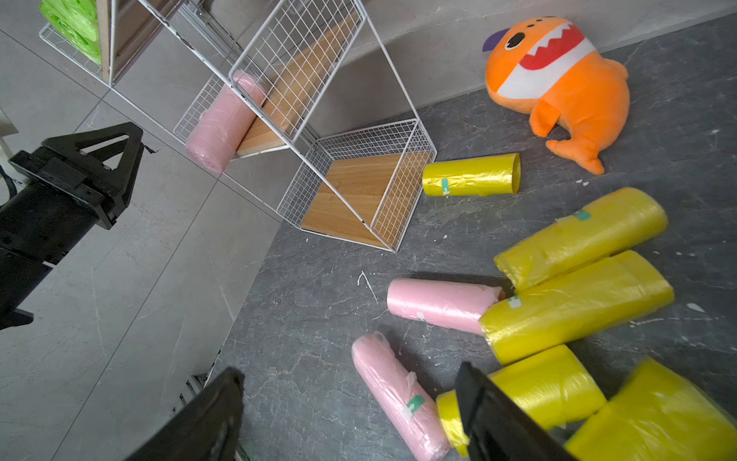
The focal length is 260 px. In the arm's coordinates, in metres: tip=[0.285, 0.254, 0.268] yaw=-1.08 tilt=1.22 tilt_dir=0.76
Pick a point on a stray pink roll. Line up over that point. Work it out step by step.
Stray pink roll: at (449, 304)
Spot straight below the gripper: (506, 425)
Gap right in the image ≈ -0.018 m
Gap up in the image ≈ 0.107 m
Image right, in the arm's axes = (cos(yaw), sin(yaw)) = (cos(-1.08), sin(-1.08)) = (0.471, -0.882)
Image up, in the arm's axes = (-sin(yaw), cos(yaw)) = (0.882, 0.471)
Move = gap right * image right + gap up * image up = -0.018 * (0.471, -0.882) + 0.107 * (0.882, 0.471) = (0.086, 0.066) m
Goal = tip + move = (0.285, 0.254) + (0.086, 0.066) = (0.371, 0.320) m
Distance to move = sqrt(0.086^2 + 0.066^2) = 0.108 m
Lined up before moving (within 0.02 m)? 0.108 >= 0.02, so no
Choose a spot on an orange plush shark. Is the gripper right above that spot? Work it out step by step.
Orange plush shark: at (551, 77)
Spot straight below the gripper: (506, 425)
Gap right in the image ≈ 0.177 m
Gap up in the image ≈ 0.324 m
Image right, in the arm's axes = (cos(yaw), sin(yaw)) = (cos(-1.08), sin(-1.08)) = (0.471, -0.882)
Image up, in the arm's axes = (-sin(yaw), cos(yaw)) = (0.882, 0.471)
Move = gap right * image right + gap up * image up = 0.177 * (0.471, -0.882) + 0.324 * (0.882, 0.471) = (0.369, -0.004) m
Goal = tip + move = (0.285, 0.254) + (0.369, -0.004) = (0.654, 0.250) m
Distance to move = sqrt(0.369^2 + (-0.004)^2) = 0.369 m
Lined up (within 0.02 m)? 0.369 >= 0.02, so no
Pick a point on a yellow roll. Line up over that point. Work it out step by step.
Yellow roll: at (625, 218)
Spot straight below the gripper: (506, 425)
Gap right in the image ≈ 0.159 m
Gap up in the image ≈ 0.138 m
Image right, in the arm's axes = (cos(yaw), sin(yaw)) = (cos(-1.08), sin(-1.08)) = (0.471, -0.882)
Image up, in the arm's axes = (-sin(yaw), cos(yaw)) = (0.882, 0.471)
Move = gap right * image right + gap up * image up = 0.159 * (0.471, -0.882) + 0.138 * (0.882, 0.471) = (0.197, -0.075) m
Goal = tip + move = (0.285, 0.254) + (0.197, -0.075) = (0.482, 0.179) m
Distance to move = sqrt(0.197^2 + (-0.075)^2) = 0.211 m
Lined up before moving (within 0.02 m)? 0.211 >= 0.02, so no
